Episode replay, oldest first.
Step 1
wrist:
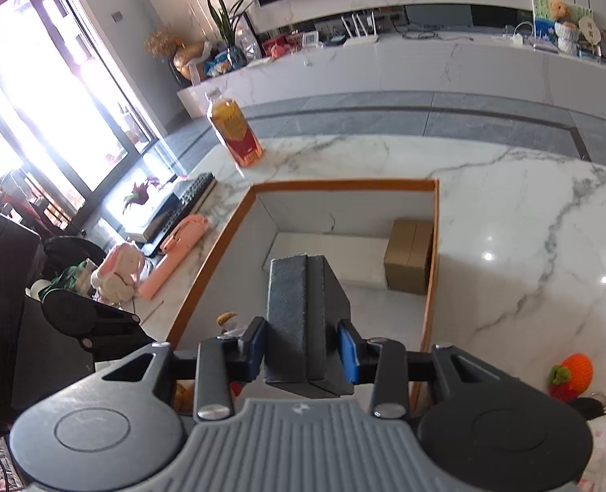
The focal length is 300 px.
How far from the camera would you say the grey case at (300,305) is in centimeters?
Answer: 12.8cm
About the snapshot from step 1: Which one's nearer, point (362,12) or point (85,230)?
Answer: point (362,12)
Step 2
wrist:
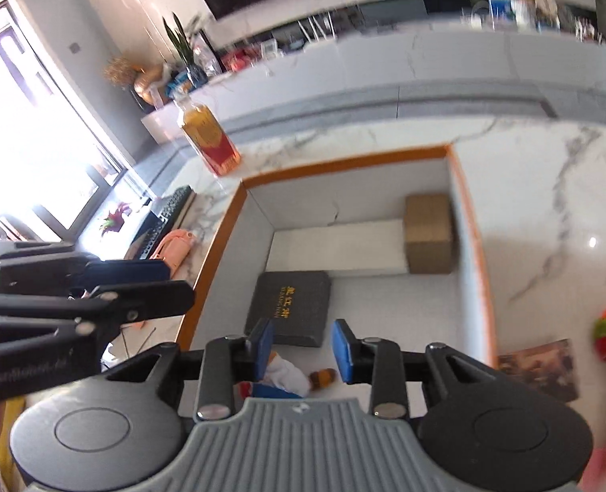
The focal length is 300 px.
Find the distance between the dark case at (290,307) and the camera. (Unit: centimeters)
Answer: 28.4cm
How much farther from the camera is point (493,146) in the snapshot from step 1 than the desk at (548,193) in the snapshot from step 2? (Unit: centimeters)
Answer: 13.7cm
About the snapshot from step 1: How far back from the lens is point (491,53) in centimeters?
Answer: 101.2cm
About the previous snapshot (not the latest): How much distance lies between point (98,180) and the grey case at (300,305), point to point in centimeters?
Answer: 272.3cm
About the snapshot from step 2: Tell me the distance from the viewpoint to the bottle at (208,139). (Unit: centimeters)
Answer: 51.3cm
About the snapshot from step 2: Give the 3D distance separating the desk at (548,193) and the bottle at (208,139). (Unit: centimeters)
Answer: 55.4cm
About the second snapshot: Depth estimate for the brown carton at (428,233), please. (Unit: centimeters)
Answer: 24.7cm
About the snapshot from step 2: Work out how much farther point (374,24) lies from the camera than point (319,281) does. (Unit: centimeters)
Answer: 108.7cm
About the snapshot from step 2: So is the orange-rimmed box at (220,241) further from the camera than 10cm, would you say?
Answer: yes
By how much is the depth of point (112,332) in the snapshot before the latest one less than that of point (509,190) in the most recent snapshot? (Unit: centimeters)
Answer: 12.9cm
